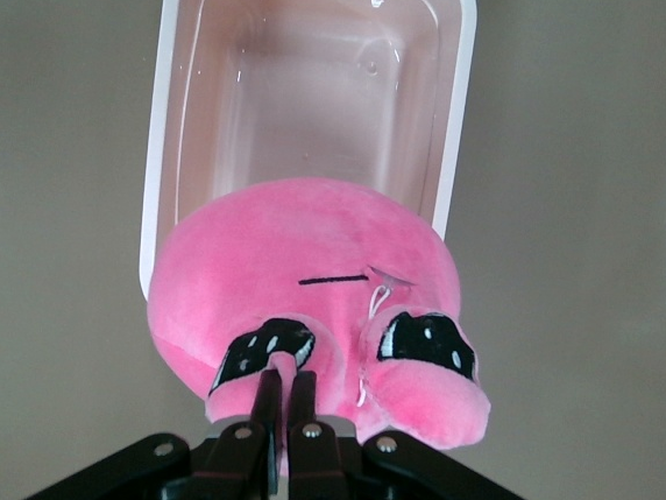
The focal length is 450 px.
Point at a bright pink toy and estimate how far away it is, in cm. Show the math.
Location: (290, 275)
Edge pixels: (152, 283), (459, 326)
Span in the image = sqrt((459 - 152)^2 + (326 - 283)^2) = 310 px
Actual span ≈ 15.1 cm
Distance = focal length * actual span / span in the image = 450 * 15.1 / 310 = 21.9 cm
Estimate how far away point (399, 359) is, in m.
0.173
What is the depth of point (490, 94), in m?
0.482
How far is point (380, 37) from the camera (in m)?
0.469
